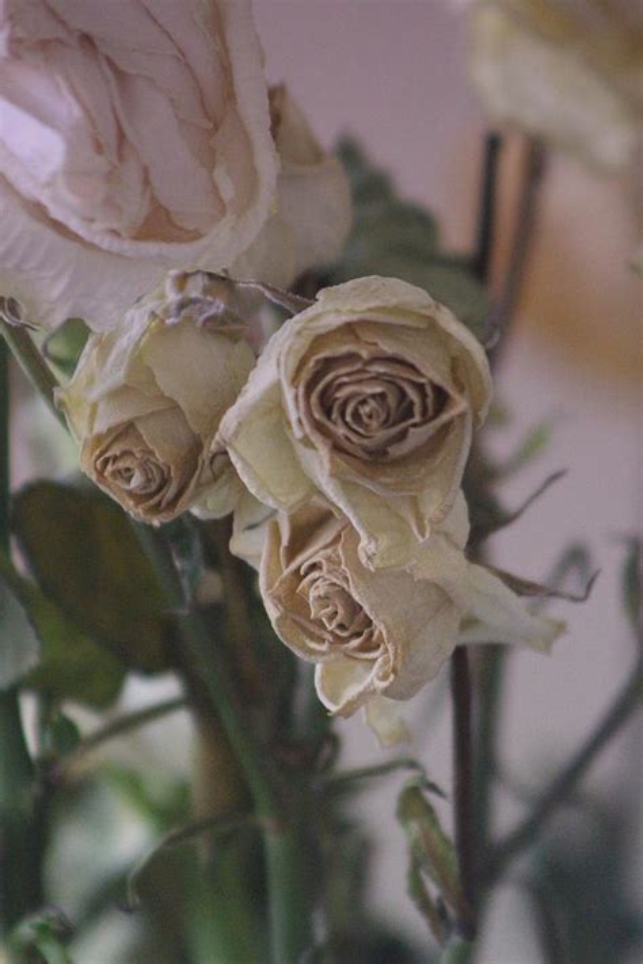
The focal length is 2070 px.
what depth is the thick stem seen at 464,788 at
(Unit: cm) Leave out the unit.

26.6

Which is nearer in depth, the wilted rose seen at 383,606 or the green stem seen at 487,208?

wilted rose

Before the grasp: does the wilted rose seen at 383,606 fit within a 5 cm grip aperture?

Yes

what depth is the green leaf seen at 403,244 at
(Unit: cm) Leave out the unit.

33.5

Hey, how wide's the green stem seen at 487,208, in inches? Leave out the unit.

0.1

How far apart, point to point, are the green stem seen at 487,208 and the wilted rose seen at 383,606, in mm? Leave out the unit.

159

